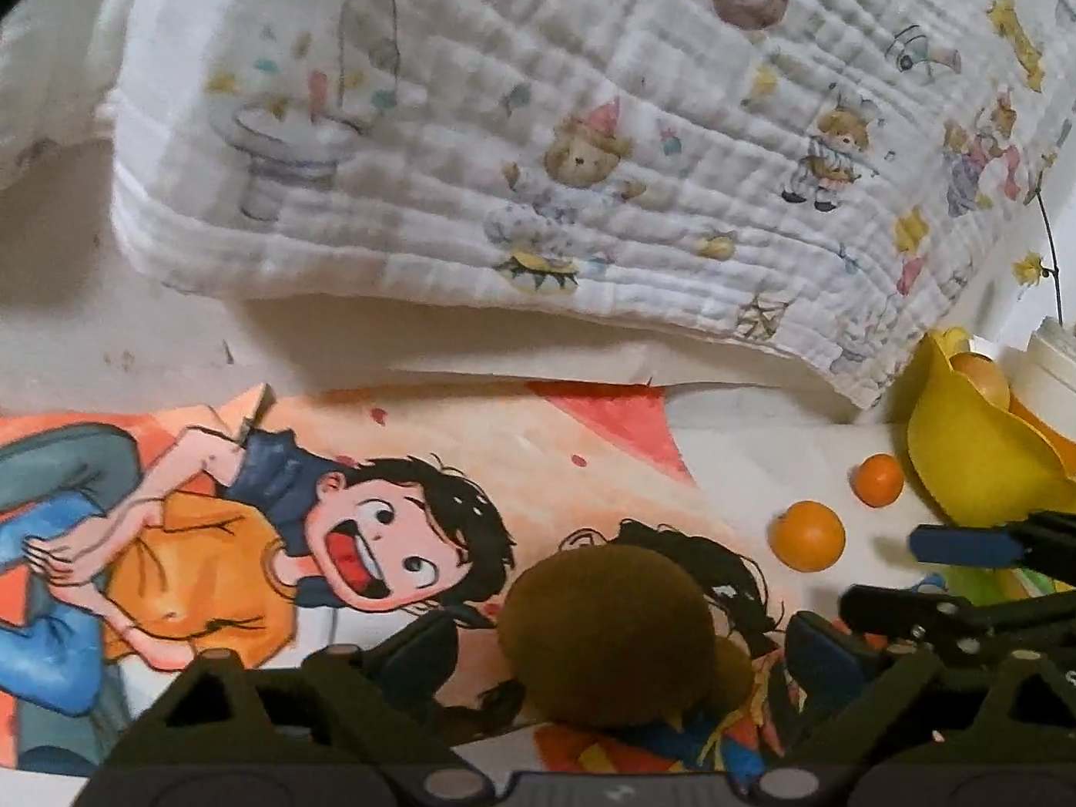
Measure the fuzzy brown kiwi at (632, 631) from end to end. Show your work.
Real span ~ 6.4 cm
Endpoints: (504, 653), (711, 619)
Span in pixels = sqrt((711 - 504)**2 + (653 - 619)**2) = 210 px
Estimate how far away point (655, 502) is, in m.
0.276
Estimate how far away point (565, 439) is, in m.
0.277
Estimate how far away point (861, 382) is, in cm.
35.0
